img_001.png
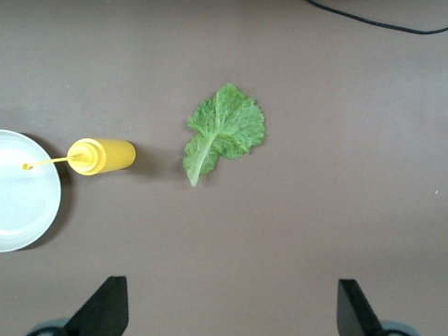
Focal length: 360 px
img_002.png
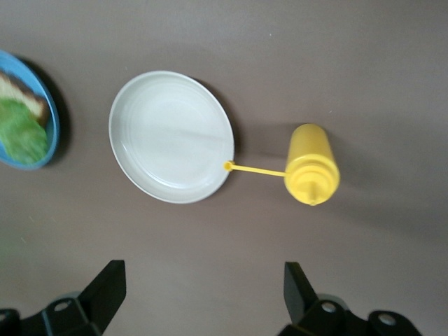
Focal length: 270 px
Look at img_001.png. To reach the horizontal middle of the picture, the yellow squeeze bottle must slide right.
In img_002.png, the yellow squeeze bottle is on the right.
